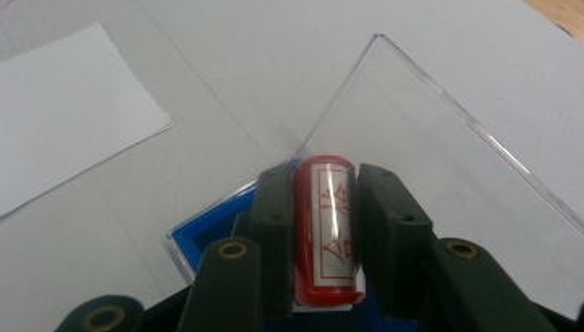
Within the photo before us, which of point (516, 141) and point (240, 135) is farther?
point (516, 141)

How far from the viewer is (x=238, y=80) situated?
0.250 metres

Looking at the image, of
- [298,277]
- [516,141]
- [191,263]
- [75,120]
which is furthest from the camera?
[516,141]

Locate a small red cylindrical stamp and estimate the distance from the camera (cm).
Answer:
(325, 224), 9.0 cm

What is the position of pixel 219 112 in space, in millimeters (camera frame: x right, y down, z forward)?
(-49, -35, 236)

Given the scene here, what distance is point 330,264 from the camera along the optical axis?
0.283 feet

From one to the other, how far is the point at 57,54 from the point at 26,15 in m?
0.048

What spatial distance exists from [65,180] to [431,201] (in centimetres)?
21.9

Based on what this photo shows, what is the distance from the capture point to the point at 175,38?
264 mm

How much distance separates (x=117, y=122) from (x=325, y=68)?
0.489 feet

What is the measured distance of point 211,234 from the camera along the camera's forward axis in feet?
0.592

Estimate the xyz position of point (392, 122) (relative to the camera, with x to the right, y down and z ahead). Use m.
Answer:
(0.070, -0.031, 0.248)

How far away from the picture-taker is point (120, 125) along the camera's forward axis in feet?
0.730

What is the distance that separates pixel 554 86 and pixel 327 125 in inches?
7.73

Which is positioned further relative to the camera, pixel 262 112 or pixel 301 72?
pixel 301 72

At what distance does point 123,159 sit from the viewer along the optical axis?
21.2 centimetres

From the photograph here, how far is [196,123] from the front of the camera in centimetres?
22.9

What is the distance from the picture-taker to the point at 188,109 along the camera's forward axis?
9.21 inches
